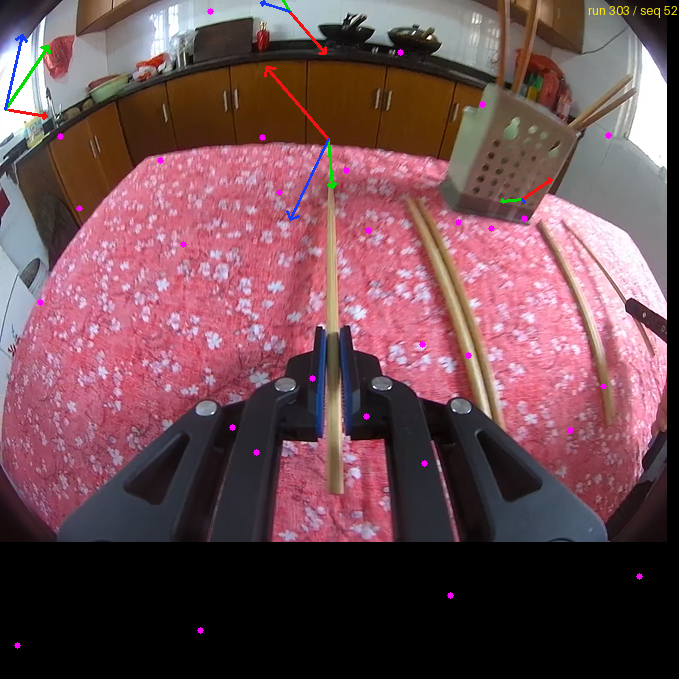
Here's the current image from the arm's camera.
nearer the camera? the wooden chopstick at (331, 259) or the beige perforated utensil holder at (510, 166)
The wooden chopstick.

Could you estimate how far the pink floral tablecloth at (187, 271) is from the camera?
17 cm.

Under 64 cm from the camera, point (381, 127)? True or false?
False.

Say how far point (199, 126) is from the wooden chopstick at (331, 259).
138 cm.

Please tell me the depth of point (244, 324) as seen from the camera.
15 cm.

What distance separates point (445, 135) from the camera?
117 cm.

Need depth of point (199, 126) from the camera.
107 cm.

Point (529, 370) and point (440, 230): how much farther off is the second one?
9 cm.

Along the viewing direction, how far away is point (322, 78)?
95 cm.

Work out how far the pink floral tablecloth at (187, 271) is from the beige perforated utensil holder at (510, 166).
31 cm.

